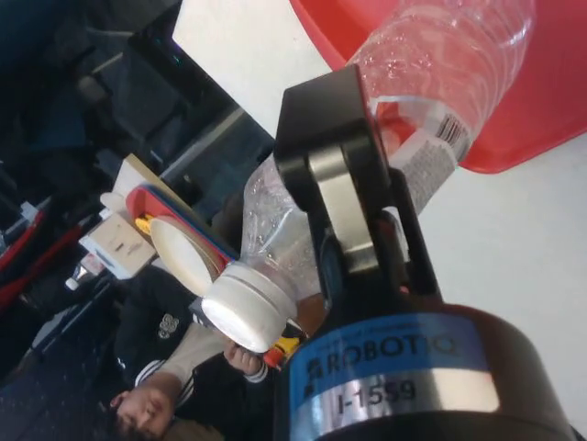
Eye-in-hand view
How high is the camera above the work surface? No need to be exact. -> About 13 inches.
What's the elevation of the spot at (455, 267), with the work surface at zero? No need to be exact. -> About 0 inches.
